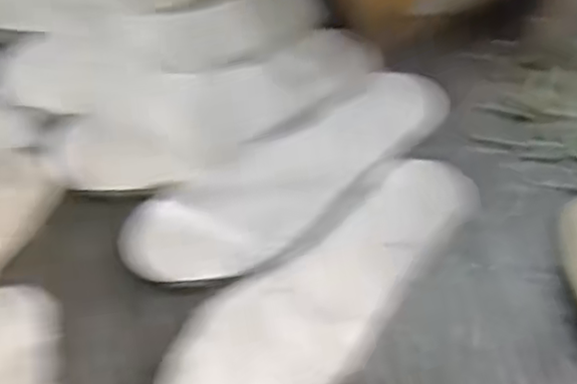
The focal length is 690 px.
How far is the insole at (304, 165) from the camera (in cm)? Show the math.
Endpoints: (131, 271), (447, 97)
Actual size ~ 26.7 cm
Size in pixels = sqrt((447 - 131)**2 + (271 - 97)**2) = 361 px
Distance from the camera = focal length * actual size / size in pixels = 690 * 26.7 / 361 = 51.0 cm
